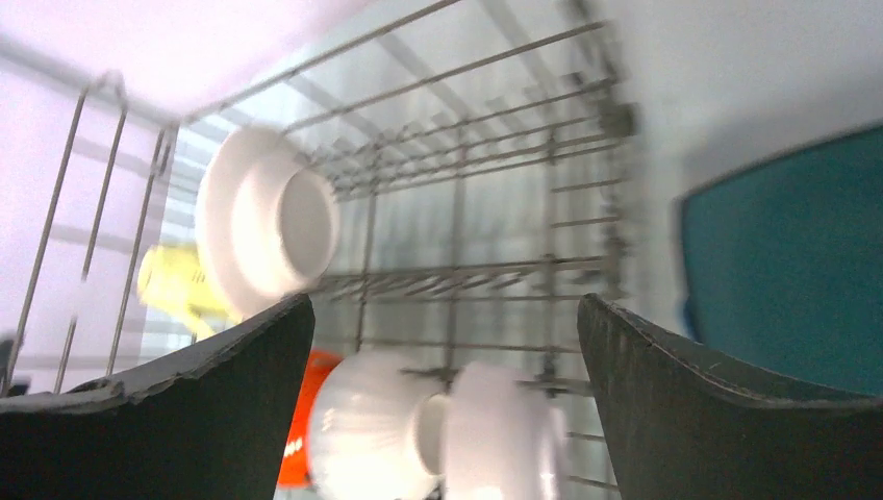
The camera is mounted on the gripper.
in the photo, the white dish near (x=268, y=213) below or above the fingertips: above
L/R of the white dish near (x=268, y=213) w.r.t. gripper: left
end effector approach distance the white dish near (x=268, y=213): 0.169 meters
